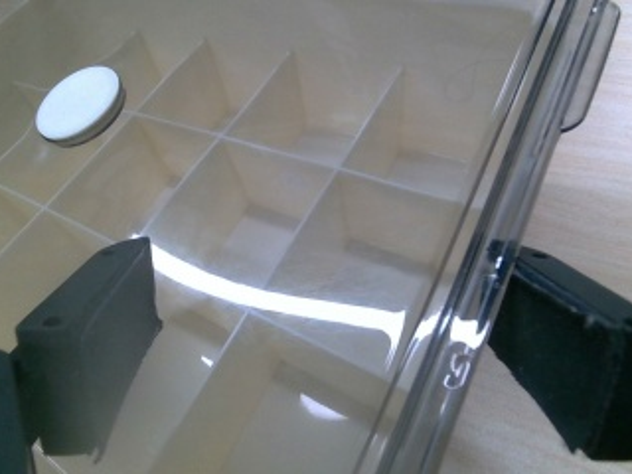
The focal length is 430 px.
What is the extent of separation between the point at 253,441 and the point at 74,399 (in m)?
0.110

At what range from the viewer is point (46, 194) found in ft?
0.738

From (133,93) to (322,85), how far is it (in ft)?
0.424

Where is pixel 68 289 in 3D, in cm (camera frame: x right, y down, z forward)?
(-4.3, 0.9, 7.1)

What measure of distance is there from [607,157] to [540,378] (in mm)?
165

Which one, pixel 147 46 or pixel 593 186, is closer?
pixel 593 186

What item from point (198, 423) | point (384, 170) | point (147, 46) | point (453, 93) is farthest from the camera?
point (147, 46)

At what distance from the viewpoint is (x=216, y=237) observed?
200 millimetres

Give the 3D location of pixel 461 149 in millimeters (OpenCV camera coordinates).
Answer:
(68, -41, 208)

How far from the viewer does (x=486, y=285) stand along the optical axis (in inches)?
3.17

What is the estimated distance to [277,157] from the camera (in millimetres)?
174

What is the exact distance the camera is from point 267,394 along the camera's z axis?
16.7 centimetres

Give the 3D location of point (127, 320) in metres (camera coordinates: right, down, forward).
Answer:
(-0.036, 0.016, 0.079)

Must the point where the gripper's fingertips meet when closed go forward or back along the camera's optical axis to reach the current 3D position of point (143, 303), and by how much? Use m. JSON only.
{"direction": "back", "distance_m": 0.026}

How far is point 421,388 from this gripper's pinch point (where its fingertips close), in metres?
0.043

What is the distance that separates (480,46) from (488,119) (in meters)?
0.032

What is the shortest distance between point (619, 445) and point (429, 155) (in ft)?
0.534

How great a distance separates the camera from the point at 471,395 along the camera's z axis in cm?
15.9

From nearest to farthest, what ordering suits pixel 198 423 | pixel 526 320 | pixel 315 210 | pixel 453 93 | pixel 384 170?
1. pixel 526 320
2. pixel 198 423
3. pixel 315 210
4. pixel 453 93
5. pixel 384 170

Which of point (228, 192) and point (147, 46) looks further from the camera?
point (147, 46)

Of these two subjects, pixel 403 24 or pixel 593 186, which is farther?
pixel 593 186

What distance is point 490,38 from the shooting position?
166 mm

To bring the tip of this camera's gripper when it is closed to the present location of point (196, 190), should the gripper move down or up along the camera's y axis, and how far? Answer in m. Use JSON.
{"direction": "up", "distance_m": 0.026}

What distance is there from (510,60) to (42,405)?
0.596ft

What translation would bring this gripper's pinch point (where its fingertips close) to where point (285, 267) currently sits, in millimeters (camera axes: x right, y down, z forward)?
(-10, 5, 44)

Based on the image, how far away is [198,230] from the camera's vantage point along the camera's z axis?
18.7 centimetres

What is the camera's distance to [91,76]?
166 millimetres
